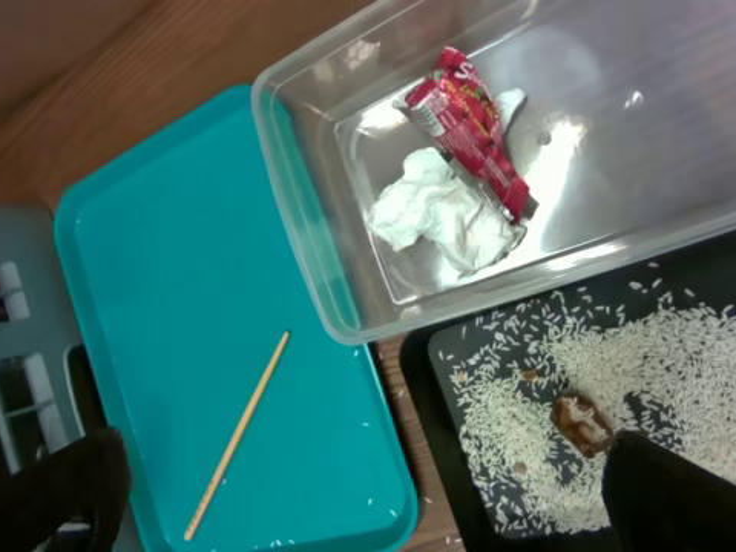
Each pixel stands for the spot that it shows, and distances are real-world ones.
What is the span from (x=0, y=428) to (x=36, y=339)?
88 millimetres

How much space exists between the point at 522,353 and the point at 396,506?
0.17 meters

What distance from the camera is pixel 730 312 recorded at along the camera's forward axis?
1.026 feet

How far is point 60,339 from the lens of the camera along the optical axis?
503 mm

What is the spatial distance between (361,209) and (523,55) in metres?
0.16

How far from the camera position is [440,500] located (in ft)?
1.28

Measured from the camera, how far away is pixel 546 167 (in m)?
0.35

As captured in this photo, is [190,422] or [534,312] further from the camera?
[190,422]

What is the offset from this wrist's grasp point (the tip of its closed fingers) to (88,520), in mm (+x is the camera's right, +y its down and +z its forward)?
(-46, 7, -13)

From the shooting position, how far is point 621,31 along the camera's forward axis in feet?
1.07

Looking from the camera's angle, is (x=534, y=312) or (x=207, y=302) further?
(x=207, y=302)

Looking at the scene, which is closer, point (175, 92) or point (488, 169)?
point (488, 169)

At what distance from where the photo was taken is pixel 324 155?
400mm

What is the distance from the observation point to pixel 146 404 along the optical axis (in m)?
0.50

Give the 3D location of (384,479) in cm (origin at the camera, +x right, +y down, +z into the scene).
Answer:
(1.3, 16.6, 40.8)

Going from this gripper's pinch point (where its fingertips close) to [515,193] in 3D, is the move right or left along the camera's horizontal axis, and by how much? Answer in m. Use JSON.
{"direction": "right", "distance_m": 0.093}

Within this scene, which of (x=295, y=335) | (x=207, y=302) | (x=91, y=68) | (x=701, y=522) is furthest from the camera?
(x=91, y=68)

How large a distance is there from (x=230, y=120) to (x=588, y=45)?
0.967 feet

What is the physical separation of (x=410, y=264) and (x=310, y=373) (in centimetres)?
13.1

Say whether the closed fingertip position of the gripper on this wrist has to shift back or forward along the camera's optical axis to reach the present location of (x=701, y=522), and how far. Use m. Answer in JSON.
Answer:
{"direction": "back", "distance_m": 0.026}

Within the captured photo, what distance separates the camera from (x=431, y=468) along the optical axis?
0.39m

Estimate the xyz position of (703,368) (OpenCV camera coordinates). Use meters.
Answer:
(0.216, 0.060, 0.320)

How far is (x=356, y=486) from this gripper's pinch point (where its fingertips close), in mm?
353

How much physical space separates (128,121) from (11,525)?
20.01 inches

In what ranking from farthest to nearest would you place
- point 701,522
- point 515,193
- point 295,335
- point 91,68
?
point 91,68
point 295,335
point 515,193
point 701,522

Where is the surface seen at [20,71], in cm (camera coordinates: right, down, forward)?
(-36.0, -21.3, 50.7)

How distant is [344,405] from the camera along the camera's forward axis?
1.369 feet
